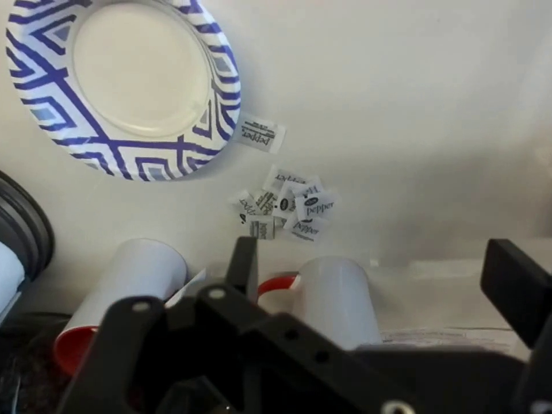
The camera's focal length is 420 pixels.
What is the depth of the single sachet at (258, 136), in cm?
33.6
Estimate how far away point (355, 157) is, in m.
0.347
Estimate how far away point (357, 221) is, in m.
0.386
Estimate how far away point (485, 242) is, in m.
0.395
